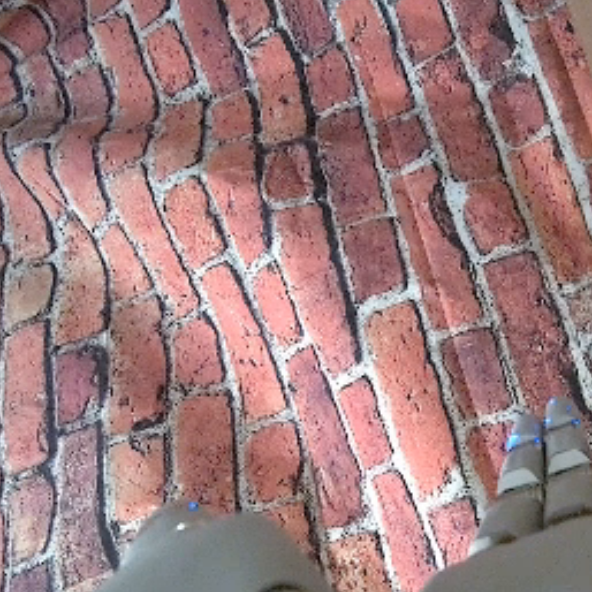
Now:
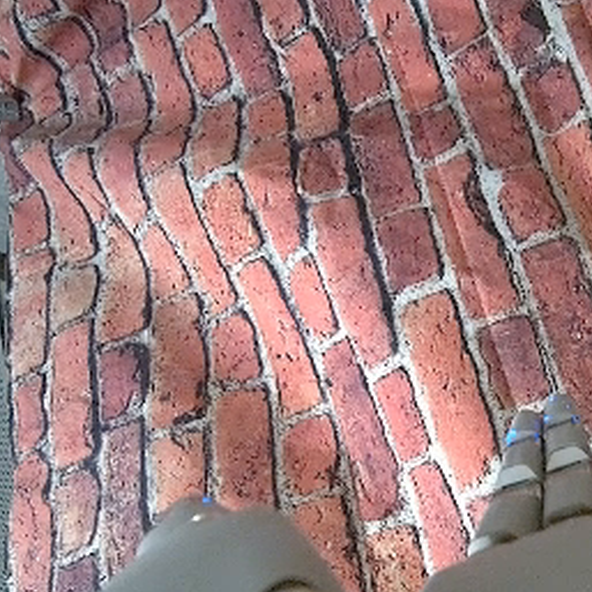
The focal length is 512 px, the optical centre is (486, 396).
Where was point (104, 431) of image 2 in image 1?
[60, 436]
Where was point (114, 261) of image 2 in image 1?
[71, 260]
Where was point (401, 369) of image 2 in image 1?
[365, 378]
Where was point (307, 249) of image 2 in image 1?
[272, 256]
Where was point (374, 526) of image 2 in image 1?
[336, 533]
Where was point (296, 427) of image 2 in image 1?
[258, 433]
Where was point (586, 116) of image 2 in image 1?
[550, 132]
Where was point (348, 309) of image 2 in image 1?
[313, 317]
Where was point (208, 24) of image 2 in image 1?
[172, 20]
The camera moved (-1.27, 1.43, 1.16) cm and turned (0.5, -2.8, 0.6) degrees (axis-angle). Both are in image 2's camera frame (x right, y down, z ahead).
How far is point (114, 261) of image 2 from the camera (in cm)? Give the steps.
In image 1: (71, 260)
Lens distortion: small, but non-square pixels can throw off triangulation
Depth ~ 70.8 cm
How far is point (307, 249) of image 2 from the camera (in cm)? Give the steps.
In image 1: (272, 256)
Lens distortion: small, but non-square pixels can throw off triangulation
Depth ~ 57.6 cm
